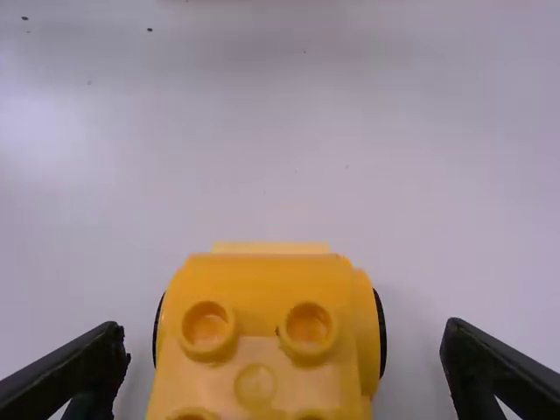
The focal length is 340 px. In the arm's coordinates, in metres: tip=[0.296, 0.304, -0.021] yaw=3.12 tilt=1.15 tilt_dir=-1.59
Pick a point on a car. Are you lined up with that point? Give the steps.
Car: at (263, 305)
Where the gripper would land if lowered vertically: (283, 339)
Gap right in the picture: about -0.004 m
Gap up in the picture: about -0.004 m
Picture right, in the arm's axes = (cos(yaw), sin(yaw)) = (cos(3.12), sin(3.12)) = (-1.000, 0.022)
Picture up, in the arm's axes = (-sin(yaw), cos(yaw)) = (-0.022, -1.000)
Move = gap right * picture right + gap up * picture up = -0.004 * (-1.000, 0.022) + (-0.004) * (-0.022, -1.000) = (0.004, 0.004) m
Goal = tip + move = (0.296, 0.304) + (0.004, 0.004) = (0.300, 0.308) m
Length of the move = sqrt(0.004^2 + 0.004^2) = 0.006 m
Lined up (within 0.02 m)? 0.006 < 0.02, so yes
